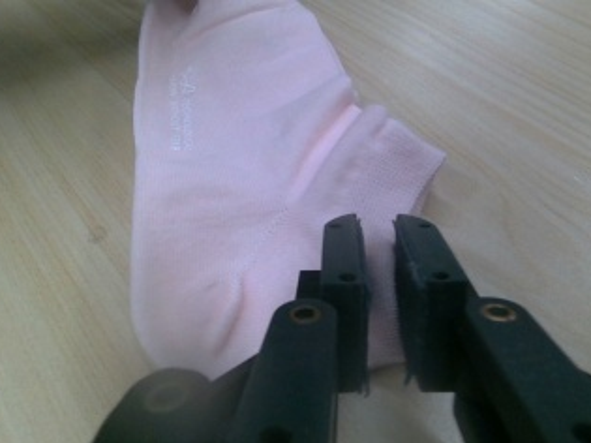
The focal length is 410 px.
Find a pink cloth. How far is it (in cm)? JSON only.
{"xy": [267, 158], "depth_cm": 13.1}
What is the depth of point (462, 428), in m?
0.07
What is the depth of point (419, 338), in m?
0.08
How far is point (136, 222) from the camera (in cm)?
11.6
